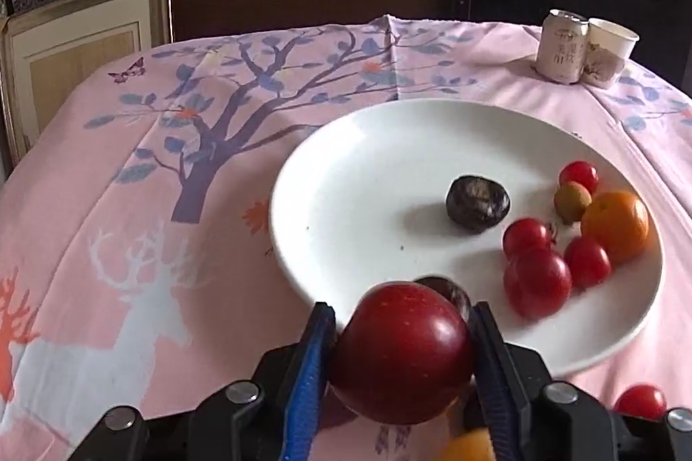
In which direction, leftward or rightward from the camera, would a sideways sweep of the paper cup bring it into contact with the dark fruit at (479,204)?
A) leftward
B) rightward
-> A) leftward
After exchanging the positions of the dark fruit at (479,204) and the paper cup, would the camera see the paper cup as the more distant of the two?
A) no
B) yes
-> A) no
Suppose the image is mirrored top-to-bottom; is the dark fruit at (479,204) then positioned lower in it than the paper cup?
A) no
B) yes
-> A) no
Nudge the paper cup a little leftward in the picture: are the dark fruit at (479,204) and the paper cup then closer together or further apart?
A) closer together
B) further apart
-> A) closer together
